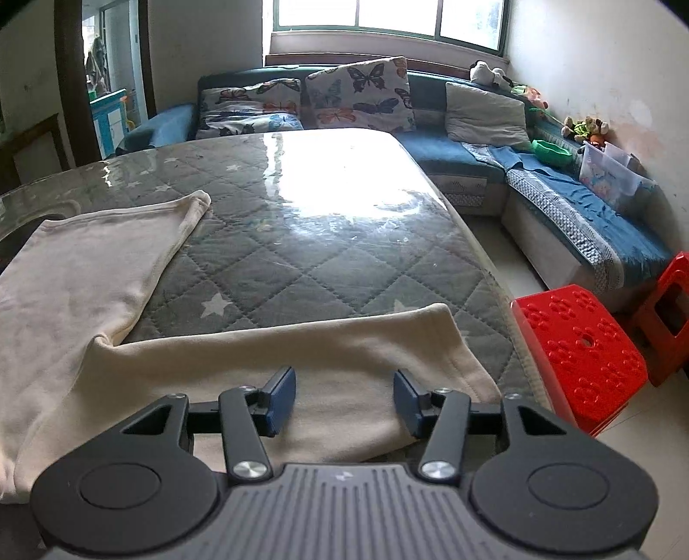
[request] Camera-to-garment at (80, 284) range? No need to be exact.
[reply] The garment at (80, 284) is at a depth of 206 mm.
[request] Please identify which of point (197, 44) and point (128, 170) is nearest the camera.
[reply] Measured from the camera, the closer of point (197, 44) and point (128, 170) is point (128, 170).
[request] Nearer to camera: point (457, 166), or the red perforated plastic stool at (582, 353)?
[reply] Between point (457, 166) and the red perforated plastic stool at (582, 353), the one that comes first in depth is the red perforated plastic stool at (582, 353).
